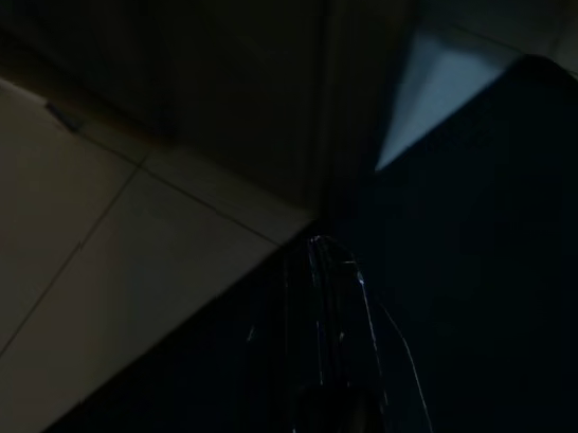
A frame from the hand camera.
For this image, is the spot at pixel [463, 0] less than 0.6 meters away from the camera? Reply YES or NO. NO
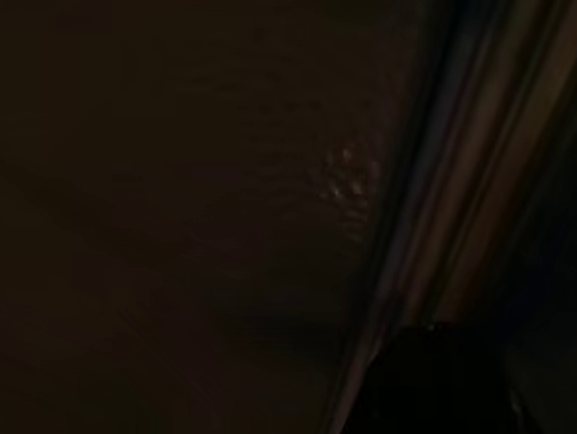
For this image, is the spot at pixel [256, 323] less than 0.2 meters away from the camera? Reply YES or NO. YES
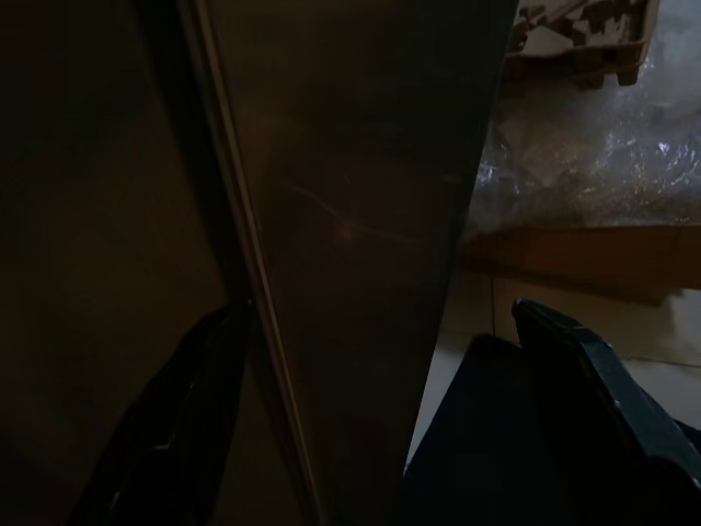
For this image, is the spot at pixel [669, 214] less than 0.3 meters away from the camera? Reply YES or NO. NO
